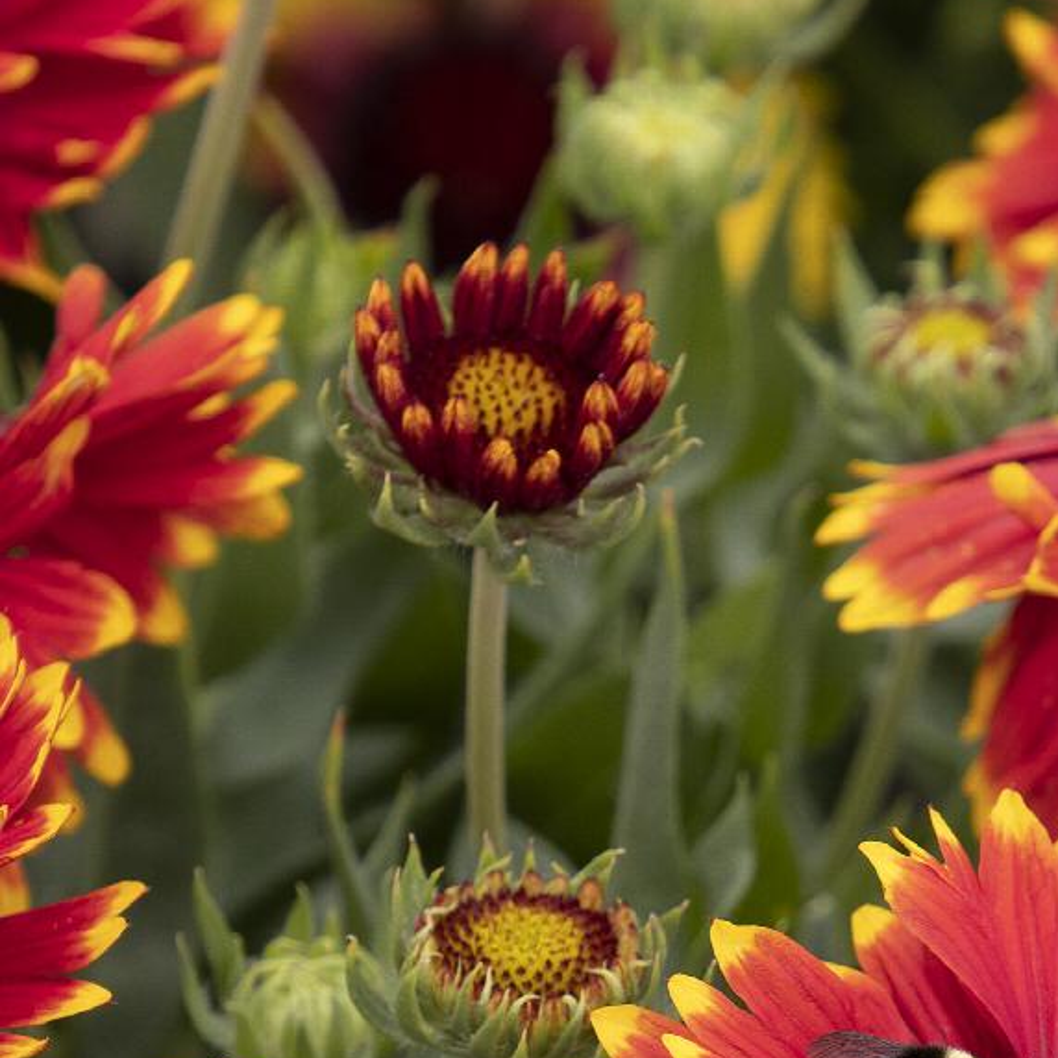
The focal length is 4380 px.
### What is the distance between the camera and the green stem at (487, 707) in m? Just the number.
0.409

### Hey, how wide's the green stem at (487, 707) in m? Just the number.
0.003

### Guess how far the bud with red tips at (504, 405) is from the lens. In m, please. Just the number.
0.387

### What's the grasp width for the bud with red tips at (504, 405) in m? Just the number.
0.028

